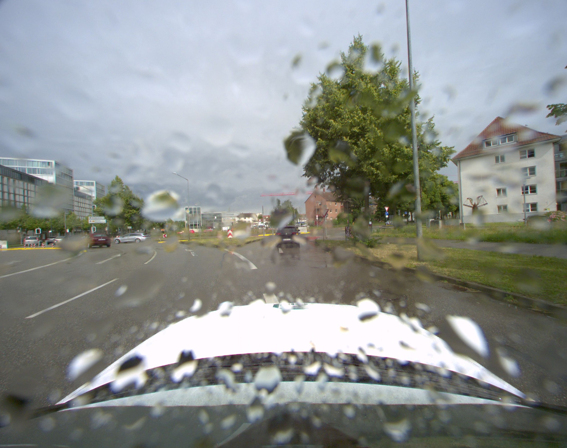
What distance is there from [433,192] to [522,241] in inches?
2661

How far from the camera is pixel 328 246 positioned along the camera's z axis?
13.5 meters

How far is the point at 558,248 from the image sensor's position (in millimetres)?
8322

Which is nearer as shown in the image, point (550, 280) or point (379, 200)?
point (550, 280)

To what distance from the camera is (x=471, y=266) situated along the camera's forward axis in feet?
20.7

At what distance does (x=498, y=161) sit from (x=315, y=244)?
3861 centimetres

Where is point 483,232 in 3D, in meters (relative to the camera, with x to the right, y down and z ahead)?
(13.40, 0.67, 14.49)

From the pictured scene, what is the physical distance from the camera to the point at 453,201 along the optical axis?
72.7 meters

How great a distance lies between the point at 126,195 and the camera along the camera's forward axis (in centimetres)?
4901

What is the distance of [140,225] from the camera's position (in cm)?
6144

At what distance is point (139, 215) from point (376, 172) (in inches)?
2265

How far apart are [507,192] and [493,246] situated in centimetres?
3533

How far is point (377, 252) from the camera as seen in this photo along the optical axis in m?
9.76

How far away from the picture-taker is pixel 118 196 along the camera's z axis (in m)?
48.8

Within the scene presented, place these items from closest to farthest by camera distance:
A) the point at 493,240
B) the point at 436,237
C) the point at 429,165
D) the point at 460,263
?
1. the point at 460,263
2. the point at 429,165
3. the point at 493,240
4. the point at 436,237

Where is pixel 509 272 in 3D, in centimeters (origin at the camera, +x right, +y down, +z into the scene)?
(565, 124, 540)

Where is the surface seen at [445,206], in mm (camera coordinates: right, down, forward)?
(50139, -4954, 67245)

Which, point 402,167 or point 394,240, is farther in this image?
point 394,240

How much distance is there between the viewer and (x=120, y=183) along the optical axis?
51087 millimetres

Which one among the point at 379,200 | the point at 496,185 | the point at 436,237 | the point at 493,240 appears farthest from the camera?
the point at 496,185

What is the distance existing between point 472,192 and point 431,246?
3648cm

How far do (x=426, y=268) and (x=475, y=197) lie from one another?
137 feet
